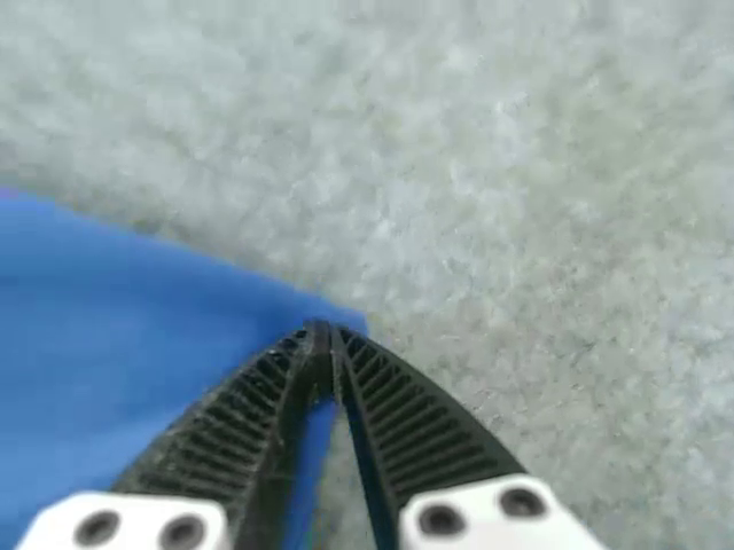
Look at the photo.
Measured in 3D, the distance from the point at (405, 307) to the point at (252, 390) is 0.05 m.
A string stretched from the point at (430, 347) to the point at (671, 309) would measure 0.08 m.
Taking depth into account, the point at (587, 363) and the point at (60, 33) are 0.16 m apart.
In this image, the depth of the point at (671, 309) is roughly 0.16 m.
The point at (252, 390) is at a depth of 0.10 m.
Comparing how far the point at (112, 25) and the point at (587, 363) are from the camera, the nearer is the point at (112, 25).
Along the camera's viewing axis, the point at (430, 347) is 0.14 m out.
